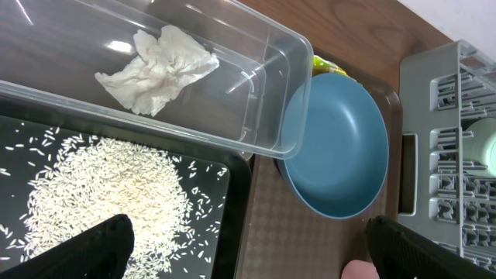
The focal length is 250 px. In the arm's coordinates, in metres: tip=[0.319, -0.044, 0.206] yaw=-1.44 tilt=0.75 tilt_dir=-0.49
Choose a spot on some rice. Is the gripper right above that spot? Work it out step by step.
Rice: pixel (111, 178)
Where the gripper would land: (158, 191)
Error right in the picture ≈ -0.048 m
Error up in the picture ≈ 0.014 m
Picture right, in the arm's axes = (cos(yaw), sin(yaw)) = (cos(-1.44), sin(-1.44)) = (0.130, -0.991)
Picture up, in the arm's axes = (-sin(yaw), cos(yaw)) = (0.991, 0.130)
Move = error right * picture right + error up * picture up = -0.048 * (0.130, -0.991) + 0.014 * (0.991, 0.130) = (0.008, 0.049) m
Target = tip + move = (0.319, -0.044) + (0.008, 0.049) = (0.327, 0.005) m
Distance to move = sqrt(0.008^2 + 0.049^2) = 0.050 m
Lined up (within 0.02 m)? 0.050 >= 0.02, so no
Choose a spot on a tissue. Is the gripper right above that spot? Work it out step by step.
Tissue: pixel (173, 62)
Where the gripper would land: (158, 191)
Error right in the picture ≈ 0.003 m
Error up in the picture ≈ 0.139 m
Picture right, in the arm's axes = (cos(yaw), sin(yaw)) = (cos(-1.44), sin(-1.44)) = (0.130, -0.991)
Picture up, in the arm's axes = (-sin(yaw), cos(yaw)) = (0.991, 0.130)
Move = error right * picture right + error up * picture up = 0.003 * (0.130, -0.991) + 0.139 * (0.991, 0.130) = (0.138, 0.015) m
Target = tip + move = (0.319, -0.044) + (0.138, 0.015) = (0.457, -0.029) m
Distance to move = sqrt(0.138^2 + 0.015^2) = 0.139 m
Lined up (within 0.02 m)? 0.139 >= 0.02, so no
